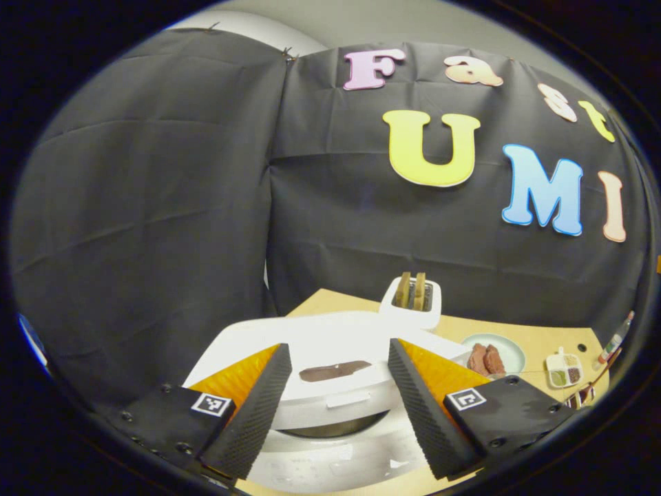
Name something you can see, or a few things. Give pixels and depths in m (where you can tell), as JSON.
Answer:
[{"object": "lid", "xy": [332, 344]}, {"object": "white toaster", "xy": [414, 300], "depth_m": 0.451}, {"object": "white rice cooker", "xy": [332, 459]}]

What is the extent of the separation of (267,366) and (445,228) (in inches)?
28.21

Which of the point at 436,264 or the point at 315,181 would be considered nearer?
the point at 436,264

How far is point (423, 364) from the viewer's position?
0.351ft

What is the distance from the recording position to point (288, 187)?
0.895 meters

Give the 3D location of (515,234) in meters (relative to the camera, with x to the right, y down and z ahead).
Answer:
(0.628, -0.054, 0.548)

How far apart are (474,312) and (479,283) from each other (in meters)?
0.130

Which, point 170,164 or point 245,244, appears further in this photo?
point 245,244

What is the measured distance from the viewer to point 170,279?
59.4 cm

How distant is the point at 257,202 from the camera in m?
0.869

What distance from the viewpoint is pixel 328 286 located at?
892 millimetres

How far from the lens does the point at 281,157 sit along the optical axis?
88.3 centimetres

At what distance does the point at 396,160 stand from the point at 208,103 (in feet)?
2.494

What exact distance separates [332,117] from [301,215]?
0.501 m

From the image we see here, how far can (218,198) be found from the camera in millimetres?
716

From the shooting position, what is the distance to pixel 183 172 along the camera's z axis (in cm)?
57.9

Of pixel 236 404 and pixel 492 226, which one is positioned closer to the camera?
pixel 236 404

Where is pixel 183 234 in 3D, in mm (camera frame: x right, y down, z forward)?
(-499, -53, 623)
